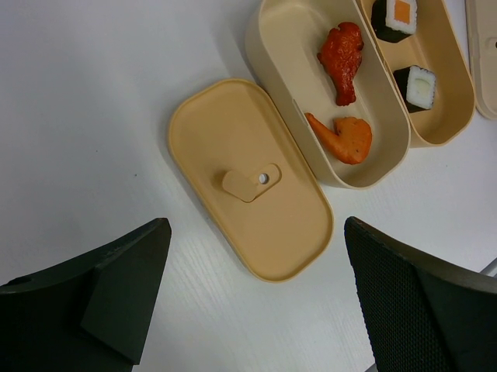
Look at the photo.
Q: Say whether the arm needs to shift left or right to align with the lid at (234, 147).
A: Left.
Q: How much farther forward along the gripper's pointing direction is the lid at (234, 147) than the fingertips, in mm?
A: 116 millimeters.
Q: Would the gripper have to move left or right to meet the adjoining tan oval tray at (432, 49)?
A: Right.
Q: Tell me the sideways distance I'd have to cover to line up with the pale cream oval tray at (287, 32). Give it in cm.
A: 3 centimeters right.
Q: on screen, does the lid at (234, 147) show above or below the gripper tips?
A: Above.
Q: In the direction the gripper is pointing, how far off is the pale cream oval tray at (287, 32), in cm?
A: 21 centimeters.
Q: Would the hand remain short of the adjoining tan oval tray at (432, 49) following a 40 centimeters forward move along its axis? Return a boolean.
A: False
